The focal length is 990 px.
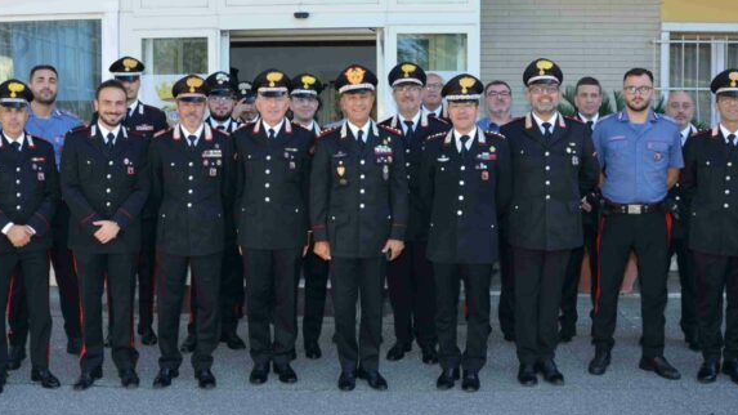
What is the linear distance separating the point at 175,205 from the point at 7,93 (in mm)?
1243

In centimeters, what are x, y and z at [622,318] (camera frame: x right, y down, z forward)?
(206, 91, 815)

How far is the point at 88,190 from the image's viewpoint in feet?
19.4

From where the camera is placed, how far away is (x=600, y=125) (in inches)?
258

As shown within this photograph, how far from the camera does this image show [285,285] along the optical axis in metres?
6.13

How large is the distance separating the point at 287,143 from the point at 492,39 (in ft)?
17.9

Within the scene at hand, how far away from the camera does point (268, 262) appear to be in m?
6.13

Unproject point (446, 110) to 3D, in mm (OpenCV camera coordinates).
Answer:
(555, -700, 7189)

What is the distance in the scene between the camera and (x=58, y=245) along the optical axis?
658 centimetres

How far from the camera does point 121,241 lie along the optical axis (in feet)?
19.4

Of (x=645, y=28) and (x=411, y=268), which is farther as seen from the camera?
(x=645, y=28)

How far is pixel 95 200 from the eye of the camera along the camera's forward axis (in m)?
5.91

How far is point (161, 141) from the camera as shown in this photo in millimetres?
6061

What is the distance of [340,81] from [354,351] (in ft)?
5.41

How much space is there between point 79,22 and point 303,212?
463 cm

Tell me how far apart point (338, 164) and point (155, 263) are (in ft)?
6.28

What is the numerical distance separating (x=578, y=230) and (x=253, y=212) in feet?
6.53

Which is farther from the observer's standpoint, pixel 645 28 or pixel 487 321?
pixel 645 28

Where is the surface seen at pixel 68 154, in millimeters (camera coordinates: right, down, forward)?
(-1794, -320, 5894)

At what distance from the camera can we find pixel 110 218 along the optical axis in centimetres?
591
